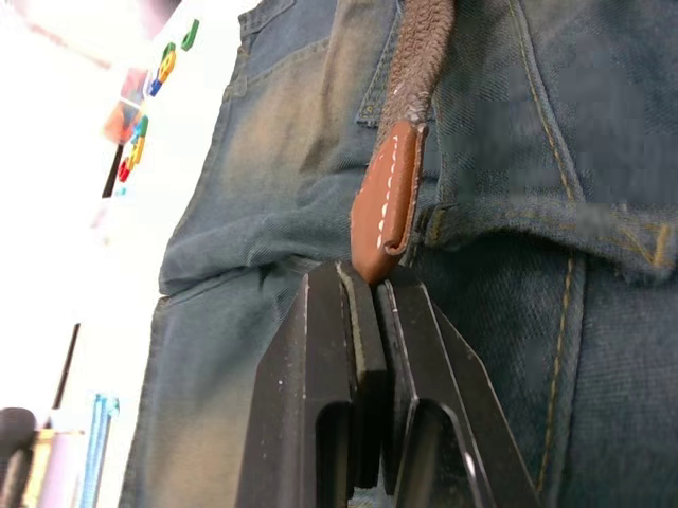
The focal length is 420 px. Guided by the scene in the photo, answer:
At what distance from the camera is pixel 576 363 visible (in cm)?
10.0

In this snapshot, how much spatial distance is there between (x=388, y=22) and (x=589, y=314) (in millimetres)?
197

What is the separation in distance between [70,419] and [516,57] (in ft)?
1.80

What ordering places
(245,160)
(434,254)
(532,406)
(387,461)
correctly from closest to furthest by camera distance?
(387,461) → (532,406) → (434,254) → (245,160)

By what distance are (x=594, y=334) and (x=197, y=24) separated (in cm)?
62.2

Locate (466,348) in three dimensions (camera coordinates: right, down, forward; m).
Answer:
(0.021, 0.015, 0.065)

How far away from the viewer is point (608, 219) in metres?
0.11

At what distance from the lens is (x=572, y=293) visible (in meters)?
0.11

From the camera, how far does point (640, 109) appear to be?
4.54 inches

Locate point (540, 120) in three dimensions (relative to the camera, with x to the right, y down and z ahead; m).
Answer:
(0.069, -0.044, 0.136)

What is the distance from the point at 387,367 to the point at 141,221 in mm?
487

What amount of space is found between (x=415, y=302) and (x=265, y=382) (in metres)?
0.03

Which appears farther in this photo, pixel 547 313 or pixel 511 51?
pixel 511 51

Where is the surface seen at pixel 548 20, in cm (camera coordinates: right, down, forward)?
(7.9, -8.5, 14.9)

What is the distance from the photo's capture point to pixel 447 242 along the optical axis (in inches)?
5.23

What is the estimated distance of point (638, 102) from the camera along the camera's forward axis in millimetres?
117

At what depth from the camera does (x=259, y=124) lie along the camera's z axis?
0.32 m

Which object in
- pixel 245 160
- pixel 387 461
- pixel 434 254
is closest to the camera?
pixel 387 461

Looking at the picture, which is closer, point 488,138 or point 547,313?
point 547,313

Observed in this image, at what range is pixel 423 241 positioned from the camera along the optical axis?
0.461 feet

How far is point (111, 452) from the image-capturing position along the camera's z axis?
14.70 inches

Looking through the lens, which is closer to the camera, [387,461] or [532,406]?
[387,461]
